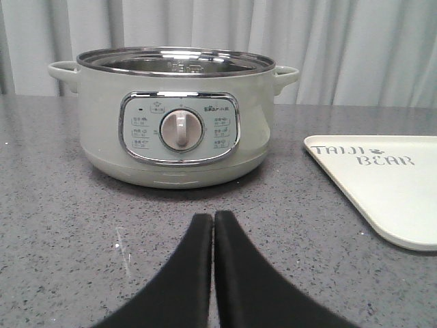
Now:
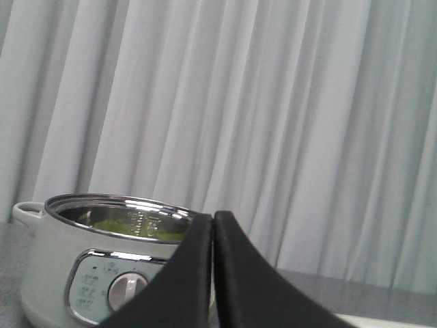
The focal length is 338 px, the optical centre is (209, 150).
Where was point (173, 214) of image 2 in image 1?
[214, 59]
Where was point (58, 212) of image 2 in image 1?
[92, 65]
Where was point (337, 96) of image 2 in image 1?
out of view
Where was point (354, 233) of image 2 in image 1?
[422, 55]
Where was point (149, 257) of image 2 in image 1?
[195, 93]
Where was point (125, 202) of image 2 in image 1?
[162, 53]
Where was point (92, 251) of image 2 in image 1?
[135, 94]
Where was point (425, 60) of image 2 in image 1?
out of view
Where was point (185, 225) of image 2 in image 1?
[228, 67]
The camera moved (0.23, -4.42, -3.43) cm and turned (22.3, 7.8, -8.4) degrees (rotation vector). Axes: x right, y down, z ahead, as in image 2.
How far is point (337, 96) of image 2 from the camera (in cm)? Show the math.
Match in image 1: out of view, so can't triangulate
Estimated depth ≈ 83.7 cm
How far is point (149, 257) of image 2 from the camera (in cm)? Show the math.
Match in image 1: (195, 93)
Lens distortion: small
Corrected for the turn = (195, 93) rotated by (-22.3, -7.8, 8.4) degrees = (146, 221)
Shift in y = 221 − 257 = -36 px
Pixels from centre = 221 − 150 = 71 px
Depth = (focal length × move down − pixels from centre × move ahead) / shift = (338 × (-4.42) − 71 × (-3.43)) / (-36) = (-1493.96 − (-243.53)) / (-36) = -1250.43 / (-36) = 34.7 cm
